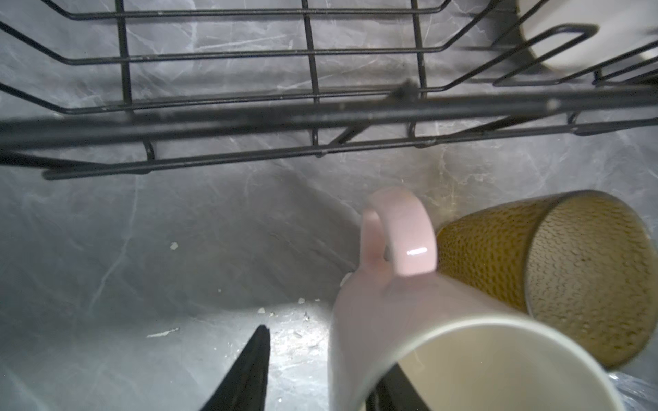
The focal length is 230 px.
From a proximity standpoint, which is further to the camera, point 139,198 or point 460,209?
point 460,209

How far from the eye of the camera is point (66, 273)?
13.7cm

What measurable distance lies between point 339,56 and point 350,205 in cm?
10.0

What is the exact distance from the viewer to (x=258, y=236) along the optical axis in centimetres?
15.4

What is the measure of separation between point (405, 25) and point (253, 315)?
22.2cm

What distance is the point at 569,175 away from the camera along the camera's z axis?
7.56 inches

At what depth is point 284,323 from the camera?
0.504ft

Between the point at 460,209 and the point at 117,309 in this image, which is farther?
the point at 460,209

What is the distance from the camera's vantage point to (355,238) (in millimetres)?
163

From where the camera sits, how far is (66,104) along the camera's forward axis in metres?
0.139

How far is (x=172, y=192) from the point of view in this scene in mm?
148

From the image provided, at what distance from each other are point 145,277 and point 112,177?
0.062 metres

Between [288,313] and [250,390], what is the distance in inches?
3.38

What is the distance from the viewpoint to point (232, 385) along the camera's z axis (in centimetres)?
6.5

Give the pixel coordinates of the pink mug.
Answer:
(377,313)

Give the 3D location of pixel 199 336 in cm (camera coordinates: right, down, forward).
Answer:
(-7.5, 7.7, 14.6)

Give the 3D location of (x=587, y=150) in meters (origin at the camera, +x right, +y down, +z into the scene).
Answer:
(0.231, -0.045, 0.196)
